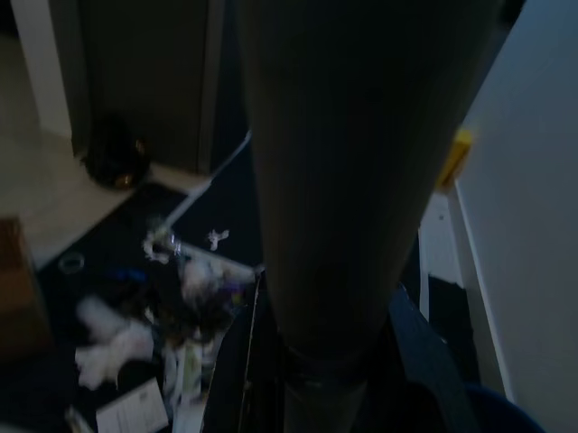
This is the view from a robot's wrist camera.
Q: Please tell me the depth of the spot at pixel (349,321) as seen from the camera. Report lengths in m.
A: About 0.065 m
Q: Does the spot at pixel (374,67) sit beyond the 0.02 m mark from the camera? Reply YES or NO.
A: YES
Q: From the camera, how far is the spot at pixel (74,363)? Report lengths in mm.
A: About 905 mm
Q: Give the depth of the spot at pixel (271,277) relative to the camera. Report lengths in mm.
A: About 64 mm
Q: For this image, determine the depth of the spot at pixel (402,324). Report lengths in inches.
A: About 2.9 in
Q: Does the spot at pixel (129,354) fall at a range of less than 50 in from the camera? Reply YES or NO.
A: YES
